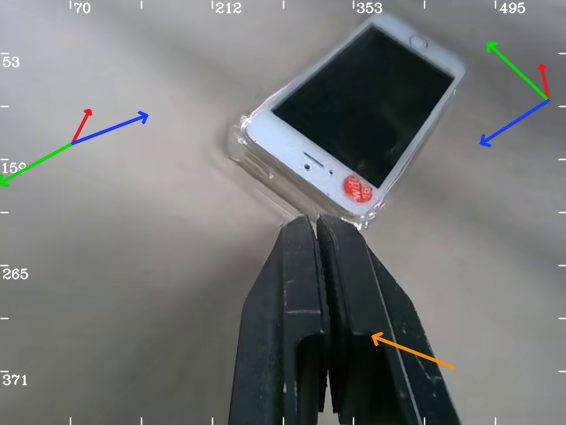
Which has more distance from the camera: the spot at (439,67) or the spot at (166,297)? spot at (439,67)
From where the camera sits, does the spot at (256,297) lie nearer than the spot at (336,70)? Yes
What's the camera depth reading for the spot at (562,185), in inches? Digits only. 6.3
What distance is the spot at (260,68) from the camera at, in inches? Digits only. 5.7
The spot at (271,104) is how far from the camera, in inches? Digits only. 5.0
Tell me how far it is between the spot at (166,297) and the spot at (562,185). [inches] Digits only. 7.0
